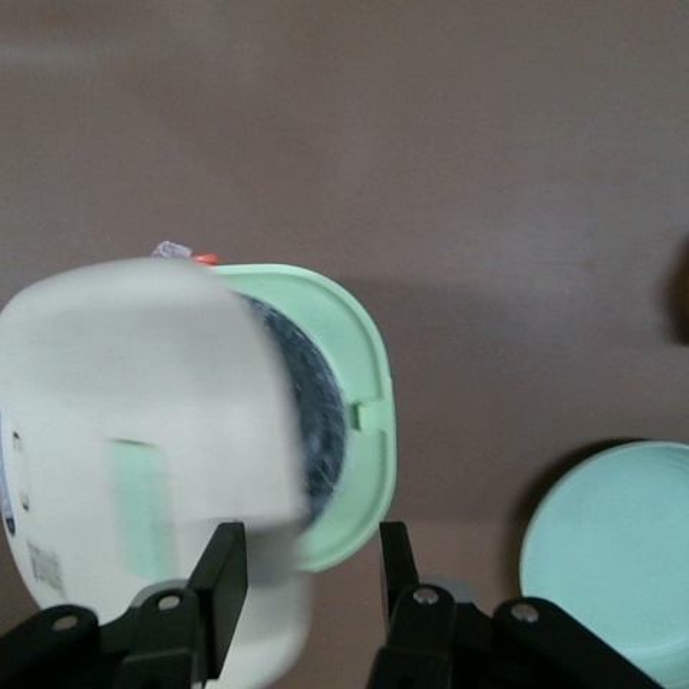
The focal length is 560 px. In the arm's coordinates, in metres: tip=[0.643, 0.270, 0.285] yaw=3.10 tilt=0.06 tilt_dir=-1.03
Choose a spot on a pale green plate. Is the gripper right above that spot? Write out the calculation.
Pale green plate: pixel (653, 560)
Spot straight below the gripper: (338, 441)
Gap right in the picture ≈ 0.233 m
Gap up in the picture ≈ -0.142 m
Picture right, in the arm's axes = (cos(yaw), sin(yaw)) = (cos(3.10), sin(3.10)) = (-0.999, 0.042)
Picture up, in the arm's axes = (-sin(yaw), cos(yaw)) = (-0.042, -0.999)
Move = gap right × picture right + gap up × picture up = 0.233 × (-0.999, 0.042) + (-0.142) × (-0.042, -0.999) = (-0.227, 0.152) m
Goal = tip + move = (0.643, 0.270) + (-0.227, 0.152) = (0.416, 0.422) m
Distance to move = √((-0.227)² + 0.152²) = 0.273 m
Lined up (within 0.02 m)? 0.273 ≥ 0.02, so no
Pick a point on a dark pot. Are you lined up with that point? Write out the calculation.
Dark pot: pixel (316, 402)
Spot straight below the gripper: (338, 441)
Gap right in the picture ≈ -0.010 m
Gap up in the picture ≈ 0.020 m
Picture right, in the arm's axes = (cos(yaw), sin(yaw)) = (cos(3.10), sin(3.10)) = (-0.999, 0.042)
Picture up, in the arm's axes = (-sin(yaw), cos(yaw)) = (-0.042, -0.999)
Move = gap right × picture right + gap up × picture up = -0.010 × (-0.999, 0.042) + 0.020 × (-0.042, -0.999) = (0.009, -0.020) m
Goal = tip + move = (0.643, 0.270) + (0.009, -0.020) = (0.652, 0.250) m
Distance to move = √(0.009² + (-0.020)²) = 0.022 m
Lined up (within 0.02 m)? 0.022 ≥ 0.02, so no
